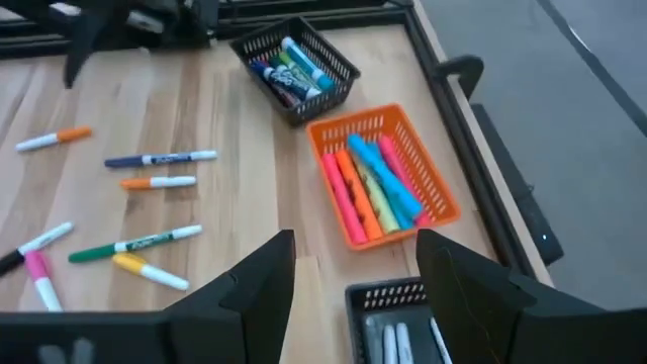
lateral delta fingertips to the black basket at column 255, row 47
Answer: 4.4 inches to the left, more or less.
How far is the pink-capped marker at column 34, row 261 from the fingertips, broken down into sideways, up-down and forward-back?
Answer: 12.2 inches to the left, 5.4 inches down and 7.4 inches forward to get there.
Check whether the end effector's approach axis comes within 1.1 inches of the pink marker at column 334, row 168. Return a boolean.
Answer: False
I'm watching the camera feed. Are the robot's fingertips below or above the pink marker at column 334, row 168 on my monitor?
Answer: In the image, the robot's fingertips are below the pink marker at column 334, row 168.
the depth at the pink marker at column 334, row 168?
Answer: 14.9 inches from the camera.
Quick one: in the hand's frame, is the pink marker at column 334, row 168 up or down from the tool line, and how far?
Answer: The TCP, moving up or down in the gripper frame to center on the pink marker at column 334, row 168, needs to go 2.4 inches down.
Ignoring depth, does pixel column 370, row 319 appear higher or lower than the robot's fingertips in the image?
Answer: Pixel column 370, row 319 is lower in the image.
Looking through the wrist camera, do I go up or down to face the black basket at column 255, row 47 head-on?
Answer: Go up.
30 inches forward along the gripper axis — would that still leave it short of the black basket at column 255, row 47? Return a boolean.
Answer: False
